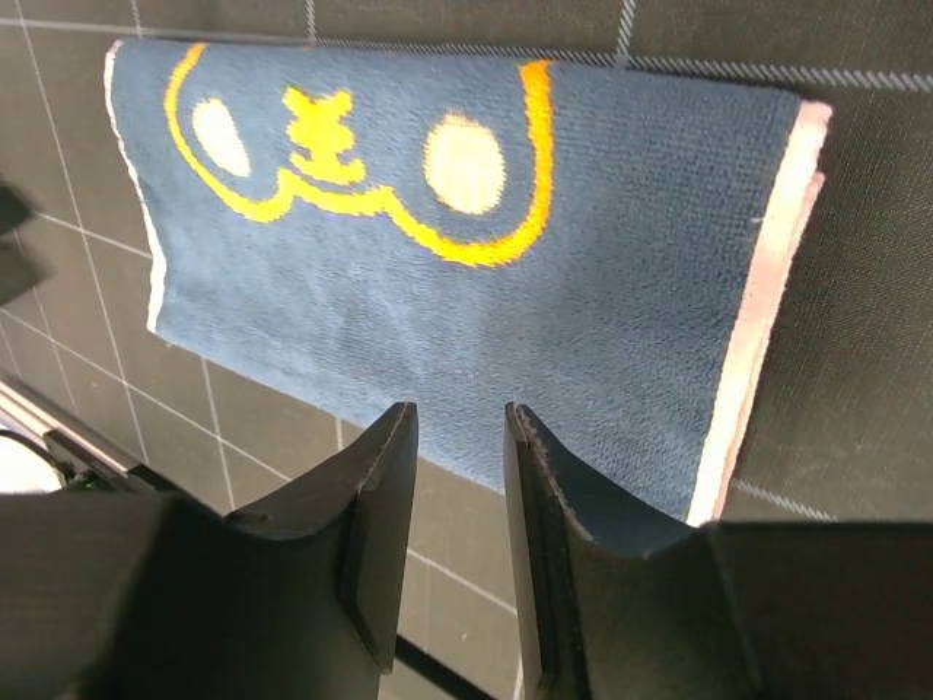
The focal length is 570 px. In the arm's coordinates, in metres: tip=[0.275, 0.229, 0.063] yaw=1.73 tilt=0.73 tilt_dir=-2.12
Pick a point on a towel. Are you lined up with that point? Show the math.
Towel: pixel (461, 236)
Going straight down, the gripper lands at: (513, 377)
Offset right in the image ~ -0.017 m
Offset up in the image ~ 0.040 m
Image right, in the arm's axes = (cos(yaw), sin(yaw)) = (cos(1.73), sin(1.73)) = (-0.159, 0.987)
Image up, in the arm's axes = (-sin(yaw), cos(yaw)) = (-0.987, -0.159)
Move = offset right * image right + offset up * image up = -0.017 * (-0.159, 0.987) + 0.040 * (-0.987, -0.159) = (-0.037, -0.023) m
Goal = tip + move = (0.275, 0.229) + (-0.037, -0.023) = (0.238, 0.206) m
Distance to move = sqrt((-0.037)**2 + (-0.023)**2) = 0.044 m
Lined up (within 0.02 m)? 0.044 >= 0.02, so no
